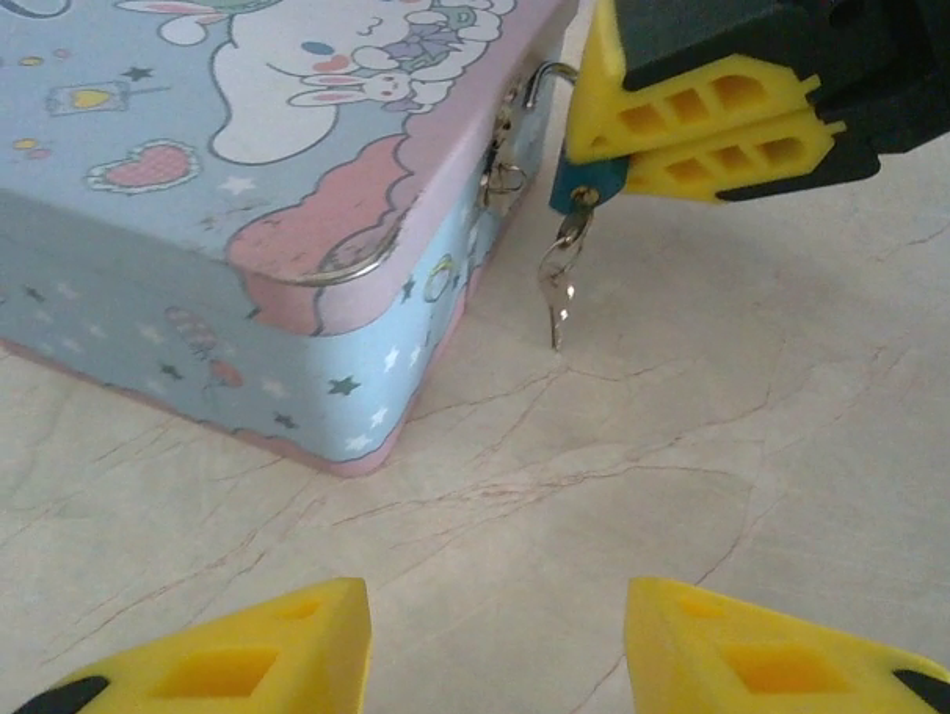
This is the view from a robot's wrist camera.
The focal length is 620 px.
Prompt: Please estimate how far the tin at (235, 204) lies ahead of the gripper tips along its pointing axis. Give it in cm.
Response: 4.8 centimetres from the fingertips.

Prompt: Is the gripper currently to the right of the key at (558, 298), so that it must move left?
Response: No

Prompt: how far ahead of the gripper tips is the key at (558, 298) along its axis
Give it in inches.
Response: About 4.9 inches, forward only.

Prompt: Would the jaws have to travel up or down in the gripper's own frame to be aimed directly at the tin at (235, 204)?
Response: The gripper should go up.

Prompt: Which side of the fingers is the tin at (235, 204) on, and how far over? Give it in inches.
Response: Around 1.9 inches left.

